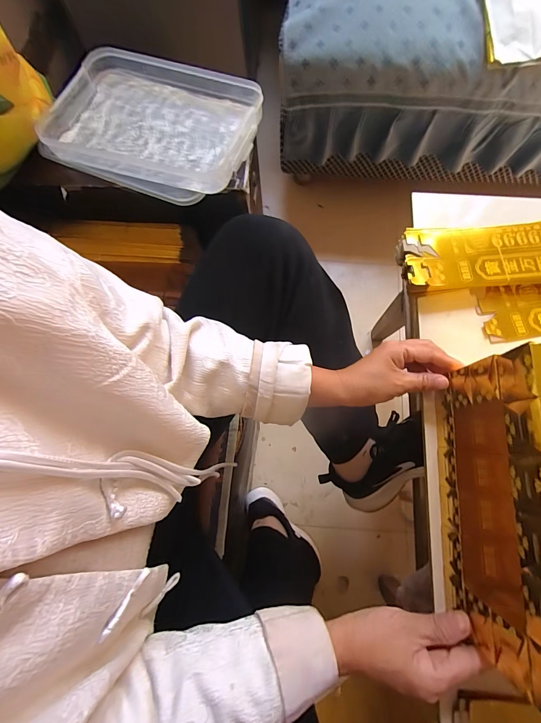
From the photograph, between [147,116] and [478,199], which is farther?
[147,116]

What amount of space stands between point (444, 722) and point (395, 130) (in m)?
1.129

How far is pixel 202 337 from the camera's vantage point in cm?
36.5

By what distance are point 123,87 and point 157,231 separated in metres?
0.253

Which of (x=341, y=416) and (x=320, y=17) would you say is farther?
(x=320, y=17)

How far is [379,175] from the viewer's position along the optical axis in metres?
0.965

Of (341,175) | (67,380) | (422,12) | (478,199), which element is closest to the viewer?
(67,380)

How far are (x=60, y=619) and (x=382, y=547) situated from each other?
812 millimetres

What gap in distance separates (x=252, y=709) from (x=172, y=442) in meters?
0.245

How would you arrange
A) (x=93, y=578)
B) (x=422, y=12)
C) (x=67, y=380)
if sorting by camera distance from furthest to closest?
(x=422, y=12) → (x=93, y=578) → (x=67, y=380)

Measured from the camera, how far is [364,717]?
2.131 feet

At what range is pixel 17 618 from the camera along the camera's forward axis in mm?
190

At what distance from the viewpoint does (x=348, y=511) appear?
85.0cm

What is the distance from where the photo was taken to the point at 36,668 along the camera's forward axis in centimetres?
19.4

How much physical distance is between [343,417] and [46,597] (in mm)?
432

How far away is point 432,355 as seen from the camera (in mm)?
350

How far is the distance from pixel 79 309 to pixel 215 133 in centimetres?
47.6

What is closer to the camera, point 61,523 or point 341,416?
point 61,523

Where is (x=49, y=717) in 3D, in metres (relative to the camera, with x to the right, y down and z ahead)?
(-0.125, 0.203, 0.198)

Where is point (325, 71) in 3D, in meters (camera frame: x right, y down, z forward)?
(0.131, -0.672, 0.700)

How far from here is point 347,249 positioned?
111.6 cm

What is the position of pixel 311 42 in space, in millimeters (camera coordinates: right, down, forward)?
(97, -731, 693)

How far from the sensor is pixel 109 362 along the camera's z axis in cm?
22.0
